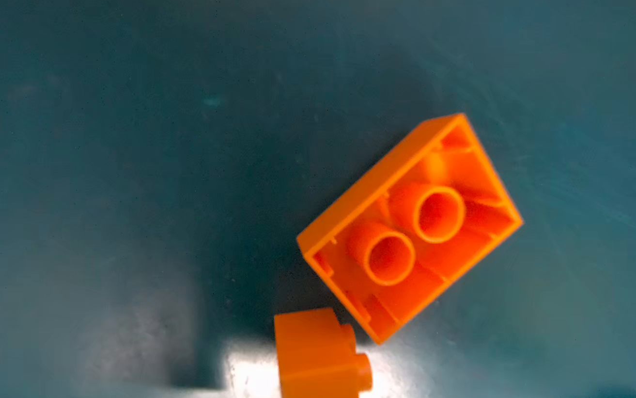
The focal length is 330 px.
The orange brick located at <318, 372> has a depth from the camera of 76 mm.
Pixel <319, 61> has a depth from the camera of 97 mm.
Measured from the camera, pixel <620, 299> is 126 mm away.
